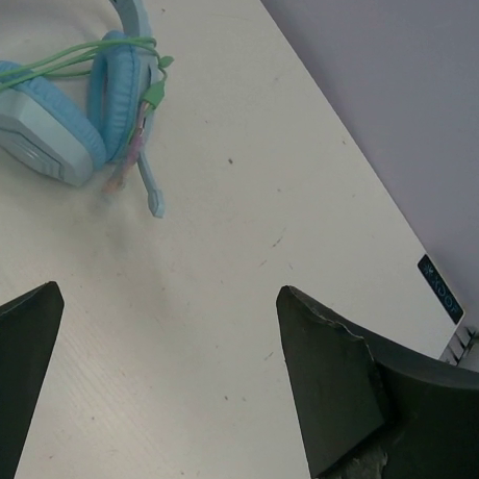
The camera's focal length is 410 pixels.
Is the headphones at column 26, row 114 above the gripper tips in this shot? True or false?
True.
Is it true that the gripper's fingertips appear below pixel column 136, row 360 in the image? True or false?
False.
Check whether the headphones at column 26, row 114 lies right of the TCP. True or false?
False.
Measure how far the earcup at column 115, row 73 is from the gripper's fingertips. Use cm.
Close to 26.6 cm.
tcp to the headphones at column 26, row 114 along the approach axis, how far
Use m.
About 0.190 m.
